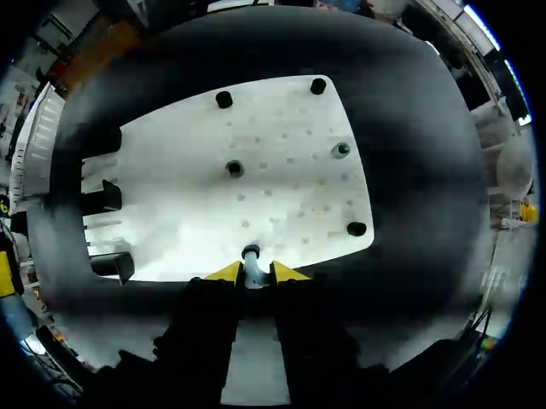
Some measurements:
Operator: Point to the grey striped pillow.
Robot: I don't see a grey striped pillow.
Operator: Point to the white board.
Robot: x=281, y=187
